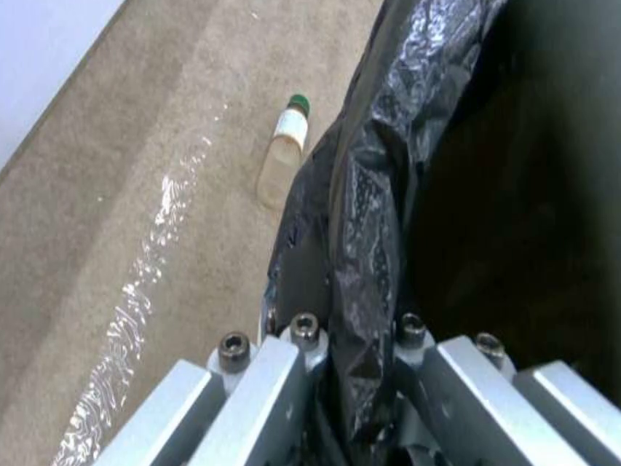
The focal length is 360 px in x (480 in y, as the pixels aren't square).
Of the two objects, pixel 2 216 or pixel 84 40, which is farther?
pixel 84 40

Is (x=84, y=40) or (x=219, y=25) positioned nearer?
(x=84, y=40)

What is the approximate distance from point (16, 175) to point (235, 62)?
38.2cm

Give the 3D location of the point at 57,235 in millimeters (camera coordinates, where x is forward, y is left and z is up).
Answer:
(474, 346, -3)

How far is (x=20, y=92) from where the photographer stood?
46.6 centimetres

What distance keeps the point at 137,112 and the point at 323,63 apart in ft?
1.25

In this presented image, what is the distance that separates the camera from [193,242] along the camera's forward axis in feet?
1.74

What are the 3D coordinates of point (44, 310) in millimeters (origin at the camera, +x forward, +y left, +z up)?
(438, 338, -74)

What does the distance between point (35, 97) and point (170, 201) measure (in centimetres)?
21.1

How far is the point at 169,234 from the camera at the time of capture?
1.717ft

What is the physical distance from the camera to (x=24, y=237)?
1.513 ft

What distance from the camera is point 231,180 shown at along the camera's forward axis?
1.929 ft

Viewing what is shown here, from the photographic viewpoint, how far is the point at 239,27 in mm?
726

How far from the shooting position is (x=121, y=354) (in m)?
0.45

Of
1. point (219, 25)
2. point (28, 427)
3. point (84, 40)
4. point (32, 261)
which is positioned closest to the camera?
point (28, 427)

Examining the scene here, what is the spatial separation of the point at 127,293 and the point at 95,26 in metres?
0.35

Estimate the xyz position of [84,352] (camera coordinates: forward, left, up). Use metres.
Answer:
(0.436, 0.285, -0.113)

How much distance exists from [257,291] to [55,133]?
353 millimetres

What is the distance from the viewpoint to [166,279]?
0.50m

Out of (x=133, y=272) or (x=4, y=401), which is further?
(x=133, y=272)

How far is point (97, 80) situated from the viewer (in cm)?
58.0

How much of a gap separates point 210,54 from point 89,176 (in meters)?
0.28

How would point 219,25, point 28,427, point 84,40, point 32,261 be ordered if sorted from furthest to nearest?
point 219,25 > point 84,40 > point 32,261 > point 28,427
